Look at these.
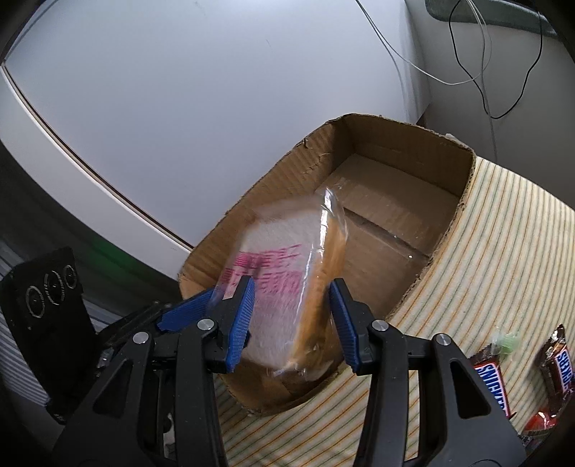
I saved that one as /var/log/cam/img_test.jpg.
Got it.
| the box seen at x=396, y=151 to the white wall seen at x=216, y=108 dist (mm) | 191 |
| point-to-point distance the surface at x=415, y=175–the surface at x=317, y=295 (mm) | 182 |
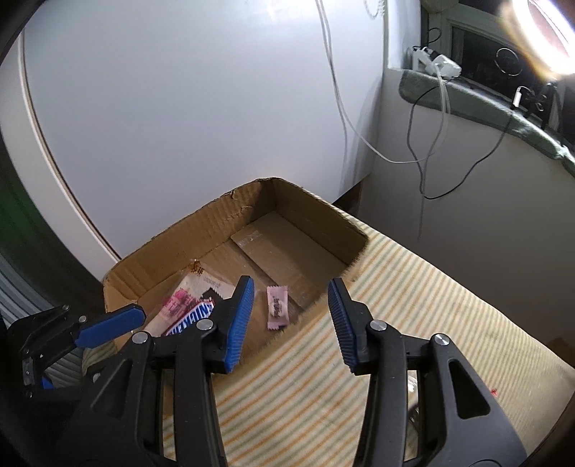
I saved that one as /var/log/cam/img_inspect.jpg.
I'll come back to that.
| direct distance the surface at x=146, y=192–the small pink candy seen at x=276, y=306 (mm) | 190 |
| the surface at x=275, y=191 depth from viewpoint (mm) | 302 |
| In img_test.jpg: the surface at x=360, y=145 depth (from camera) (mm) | 252 |
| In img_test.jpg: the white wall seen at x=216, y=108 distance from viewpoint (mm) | 180 |
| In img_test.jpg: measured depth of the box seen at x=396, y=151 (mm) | 212 |
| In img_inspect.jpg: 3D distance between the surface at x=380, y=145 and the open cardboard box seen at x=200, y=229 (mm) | 507 |
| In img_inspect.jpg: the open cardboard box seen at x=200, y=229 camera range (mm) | 261 |
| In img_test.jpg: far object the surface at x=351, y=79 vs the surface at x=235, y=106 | surface at x=351, y=79 |
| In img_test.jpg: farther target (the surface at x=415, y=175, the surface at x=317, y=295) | surface at x=415, y=175 |
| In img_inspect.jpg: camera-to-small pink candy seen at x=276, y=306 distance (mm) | 220 |
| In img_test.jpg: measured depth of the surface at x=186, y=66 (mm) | 142 |
